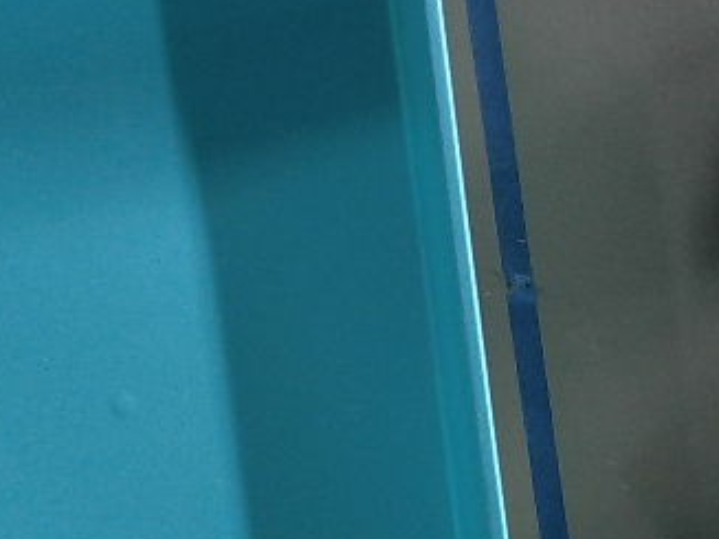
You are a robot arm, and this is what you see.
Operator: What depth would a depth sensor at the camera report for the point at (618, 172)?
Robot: The point at (618, 172) appears at a camera distance of 35.3 centimetres.
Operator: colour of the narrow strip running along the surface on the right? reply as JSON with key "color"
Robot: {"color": "blue"}
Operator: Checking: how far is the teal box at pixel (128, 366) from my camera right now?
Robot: The depth of the teal box at pixel (128, 366) is 35.9 centimetres.
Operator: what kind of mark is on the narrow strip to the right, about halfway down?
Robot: a small scuffed patch
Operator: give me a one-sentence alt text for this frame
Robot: Close-up of a teal container with a bright rim beside a blue line on a grey-brown surface.
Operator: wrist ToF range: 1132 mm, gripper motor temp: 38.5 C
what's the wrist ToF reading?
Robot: 1132 mm
